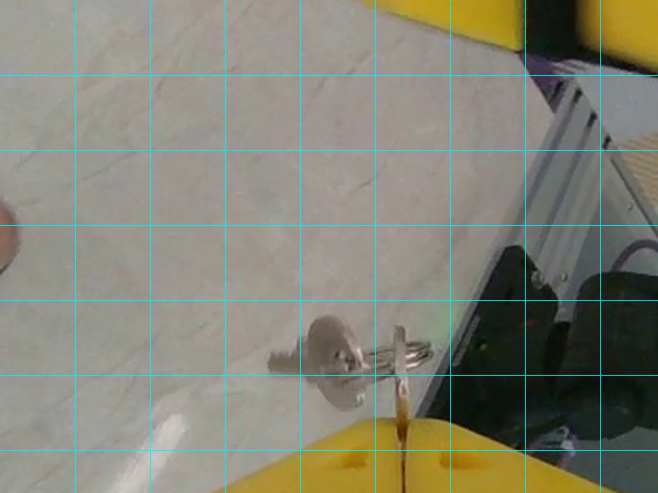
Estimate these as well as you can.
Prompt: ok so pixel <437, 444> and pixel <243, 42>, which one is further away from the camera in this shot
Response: Pixel <243, 42>

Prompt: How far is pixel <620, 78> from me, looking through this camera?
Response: Approx. 25.9 in

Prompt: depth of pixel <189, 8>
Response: Approx. 15.9 in

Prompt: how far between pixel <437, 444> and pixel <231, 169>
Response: Approx. 13.2 in

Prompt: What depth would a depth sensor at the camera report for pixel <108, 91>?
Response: Approx. 14.4 in

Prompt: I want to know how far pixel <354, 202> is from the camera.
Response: Approx. 18.2 in

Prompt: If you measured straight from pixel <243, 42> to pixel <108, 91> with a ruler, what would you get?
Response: Approx. 3.6 in

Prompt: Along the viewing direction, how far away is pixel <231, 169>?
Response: Approx. 16.0 in

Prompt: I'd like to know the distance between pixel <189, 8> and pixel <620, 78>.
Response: Approx. 16.9 in

